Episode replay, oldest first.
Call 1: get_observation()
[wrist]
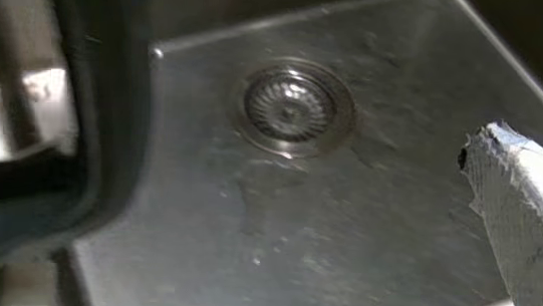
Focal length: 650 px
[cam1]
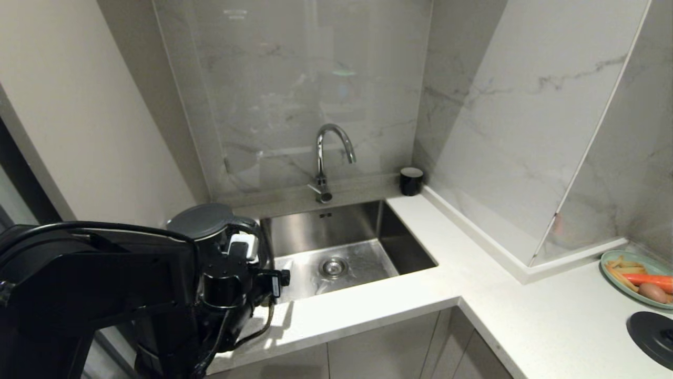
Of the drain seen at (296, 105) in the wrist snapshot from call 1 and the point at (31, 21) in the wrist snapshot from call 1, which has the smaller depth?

The point at (31, 21) in the wrist snapshot from call 1

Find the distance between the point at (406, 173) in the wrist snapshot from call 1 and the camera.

Around 23.8 inches

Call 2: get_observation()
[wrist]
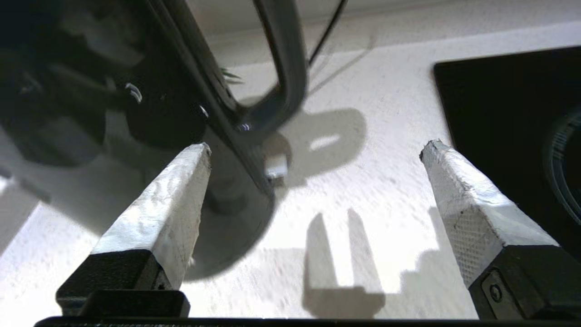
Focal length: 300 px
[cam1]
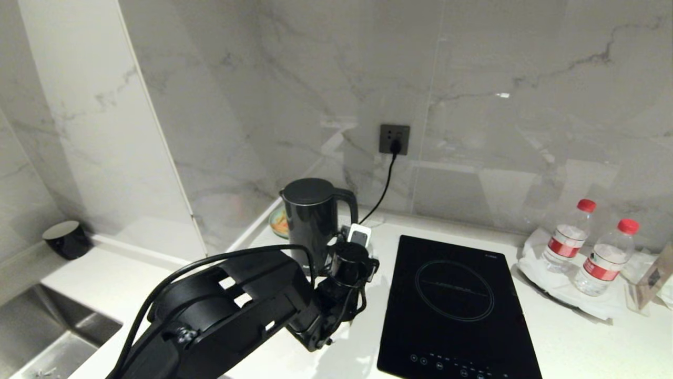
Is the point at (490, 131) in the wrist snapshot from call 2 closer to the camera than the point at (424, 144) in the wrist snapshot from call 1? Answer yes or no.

Yes

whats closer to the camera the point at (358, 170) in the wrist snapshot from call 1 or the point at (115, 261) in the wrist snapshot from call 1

The point at (115, 261) in the wrist snapshot from call 1

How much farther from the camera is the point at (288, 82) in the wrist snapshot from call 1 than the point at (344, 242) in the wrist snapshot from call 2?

15.8 inches

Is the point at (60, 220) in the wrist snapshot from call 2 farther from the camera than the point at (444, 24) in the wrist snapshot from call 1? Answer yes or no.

No

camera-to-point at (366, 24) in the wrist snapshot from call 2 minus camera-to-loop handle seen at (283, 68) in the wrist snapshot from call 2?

Around 8.5 inches

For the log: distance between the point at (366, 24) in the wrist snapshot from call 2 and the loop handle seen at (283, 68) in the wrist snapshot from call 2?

Around 10.8 inches

